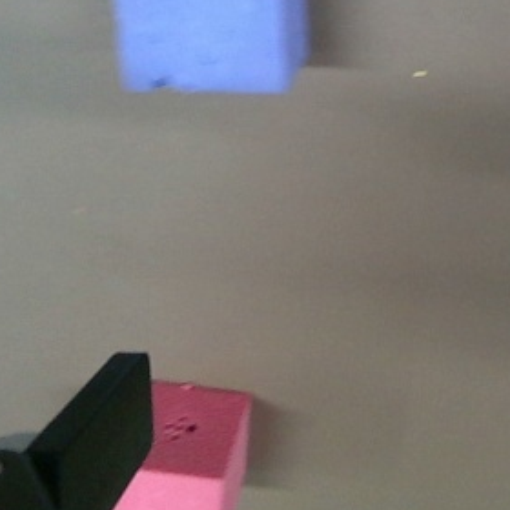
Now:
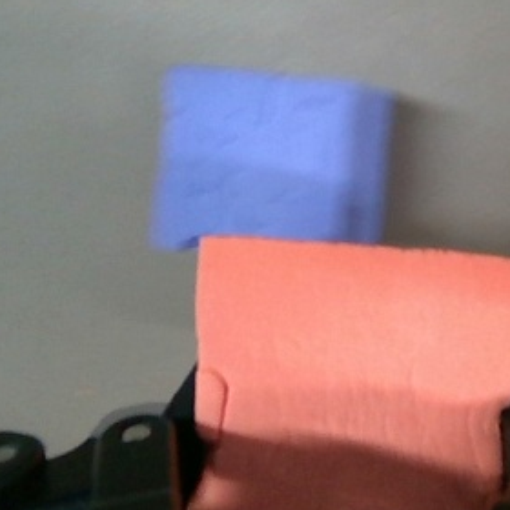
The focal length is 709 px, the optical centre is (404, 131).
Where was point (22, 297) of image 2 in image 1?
[1, 142]
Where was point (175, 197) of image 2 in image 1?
[137, 47]
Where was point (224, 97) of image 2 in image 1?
out of view
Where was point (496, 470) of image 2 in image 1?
moved
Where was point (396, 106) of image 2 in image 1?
out of view
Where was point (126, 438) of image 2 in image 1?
on the gripper
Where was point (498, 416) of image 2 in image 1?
on the gripper
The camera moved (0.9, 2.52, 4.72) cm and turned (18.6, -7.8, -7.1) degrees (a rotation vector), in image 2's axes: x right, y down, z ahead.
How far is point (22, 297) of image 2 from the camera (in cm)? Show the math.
In image 1: (1, 142)
Lens distortion: small
With the camera's turn undone = (1, 142) rotated by (-18.6, 7.8, 7.1) degrees = (93, 328)
Parallax in x = 93 - 22 = 71 px
Pixels from centre = 93 - 404 = -311 px
Depth = (focal length × move right - pixels from centre × move ahead) / parallax = (709 × 0.9 - (-311) × 4.72) / 71 = (638.1 - (-1467.92)) / 71 = 2106.02 / 71 = 29.7 cm
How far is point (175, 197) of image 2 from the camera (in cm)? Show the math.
In image 1: (137, 47)
Lens distortion: small
With the camera's turn undone = (137, 47) rotated by (-18.6, 7.8, 7.1) degrees = (239, 252)
Parallax in x = 239 - 175 = 64 px
Pixels from centre = 239 - 404 = -165 px
Depth = (focal length × move right - pixels from centre × move ahead) / parallax = (709 × 0.9 - (-165) × 4.72) / 64 = (638.1 - (-778.8)) / 64 = 1416.9 / 64 = 22.1 cm
